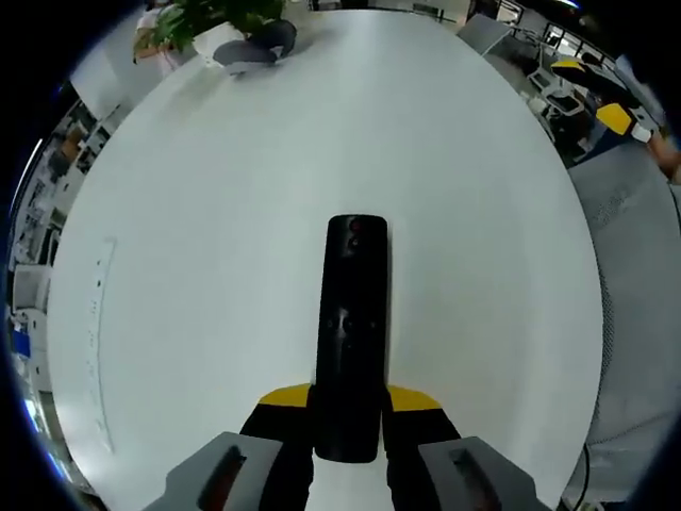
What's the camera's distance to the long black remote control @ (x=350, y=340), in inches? I'd say 4.5 inches.
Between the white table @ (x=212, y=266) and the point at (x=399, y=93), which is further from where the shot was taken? I think the point at (x=399, y=93).
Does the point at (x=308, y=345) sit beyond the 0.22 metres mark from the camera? no
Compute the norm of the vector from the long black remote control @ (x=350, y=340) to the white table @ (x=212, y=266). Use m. ~0.118 metres
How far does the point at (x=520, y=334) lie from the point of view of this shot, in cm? Around 13.0 centimetres.
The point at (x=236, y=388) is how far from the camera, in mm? Looks like 125 millimetres.
